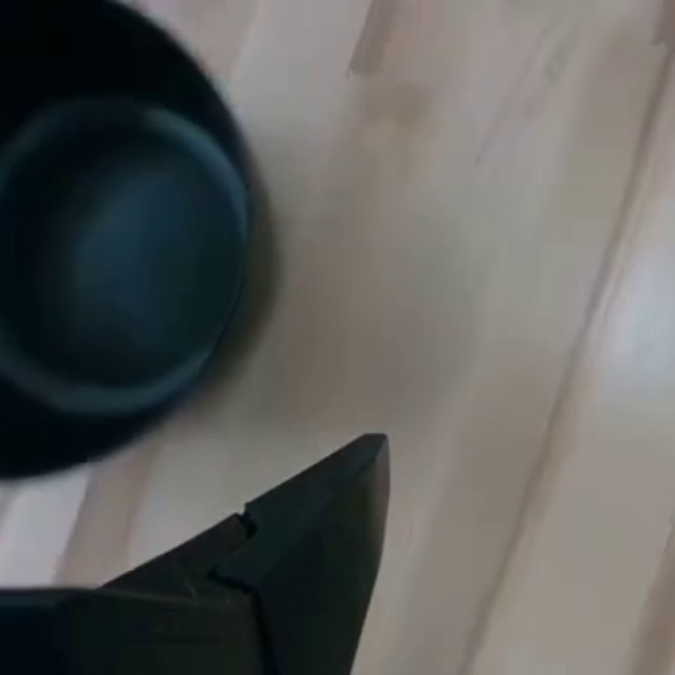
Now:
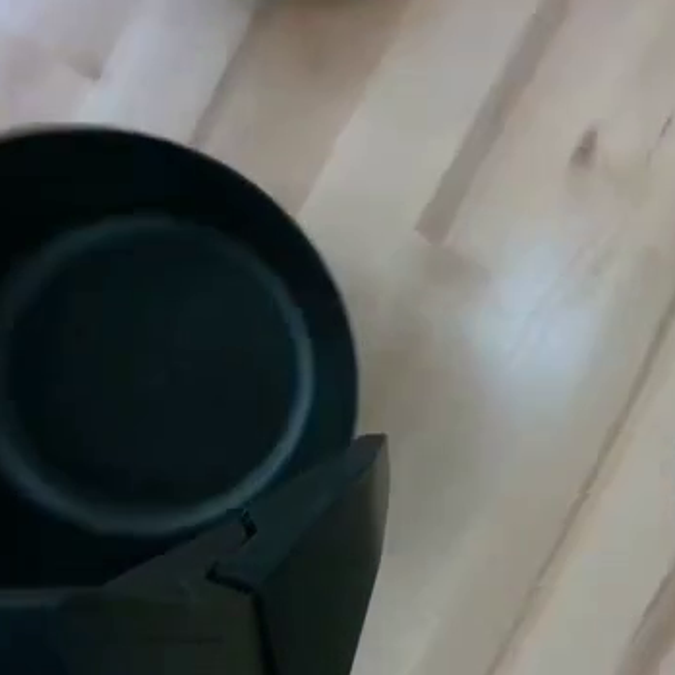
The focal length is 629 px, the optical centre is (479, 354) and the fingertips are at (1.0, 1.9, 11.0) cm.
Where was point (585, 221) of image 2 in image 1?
[533, 20]
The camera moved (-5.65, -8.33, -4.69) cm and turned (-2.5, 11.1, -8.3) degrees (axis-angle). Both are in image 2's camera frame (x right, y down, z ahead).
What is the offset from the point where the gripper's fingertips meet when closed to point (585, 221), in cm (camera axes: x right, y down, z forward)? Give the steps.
In image 1: (533, 20)
Lens distortion: small
With the camera's turn undone = (533, 20) rotated by (2.5, -11.1, 8.3) degrees = (462, -11)
Disparity in y = -11 - 221 = -232 px
Pixels from centre = -11 - 354 = -365 px
Depth = (focal length × move down - pixels from centre × move ahead) / disparity = (629 × (-8.33) - (-365) × (-4.69)) / (-232) = (-5239.57 - 1711.85) / (-232) = -6951.42 / (-232) = 30.0 cm
Right of the camera = (x - centre x) × depth / focal length = (585 - 479) × 30.0 / 629 = 5.1 cm
Down from the camera = (y - centre y) × depth / focal length = (221 - 354) × 30.0 / 629 = -6.3 cm
From the fingertips = (right, down, depth) - fingertips = (5.1, -6.3, 30.0) - (1.0, 1.9, 11.0) = (4.1, -8.2, 19.0) cm
If I closed now, would that point be between the fingertips? no
